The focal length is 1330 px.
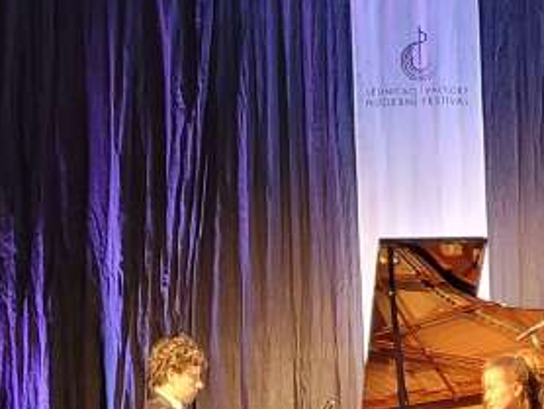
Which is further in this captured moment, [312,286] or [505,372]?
[312,286]

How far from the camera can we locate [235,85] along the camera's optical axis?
311 inches

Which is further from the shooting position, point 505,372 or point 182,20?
point 182,20

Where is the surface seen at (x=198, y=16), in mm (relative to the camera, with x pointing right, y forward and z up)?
(-428, 7942, 1105)

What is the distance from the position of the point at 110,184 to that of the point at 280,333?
129 centimetres

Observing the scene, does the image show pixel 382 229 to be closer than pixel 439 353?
No

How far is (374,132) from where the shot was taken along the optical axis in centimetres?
795

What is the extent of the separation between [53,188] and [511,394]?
3386mm

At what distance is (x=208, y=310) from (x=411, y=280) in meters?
2.01

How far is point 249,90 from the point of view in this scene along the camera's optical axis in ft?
25.9

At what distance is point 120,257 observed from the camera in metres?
7.64

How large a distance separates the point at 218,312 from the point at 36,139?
143 centimetres

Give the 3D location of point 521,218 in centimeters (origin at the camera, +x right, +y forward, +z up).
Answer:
(149, 789, -8)

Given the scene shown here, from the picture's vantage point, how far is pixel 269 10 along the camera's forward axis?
7.97 m

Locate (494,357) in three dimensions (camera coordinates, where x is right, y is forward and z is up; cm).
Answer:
(101, 599, -69)

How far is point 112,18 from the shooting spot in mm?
7888

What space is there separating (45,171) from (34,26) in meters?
0.86

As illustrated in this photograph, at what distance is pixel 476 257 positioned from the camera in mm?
5937

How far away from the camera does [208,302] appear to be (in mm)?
7681

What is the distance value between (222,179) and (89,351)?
125 cm

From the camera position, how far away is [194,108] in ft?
25.7
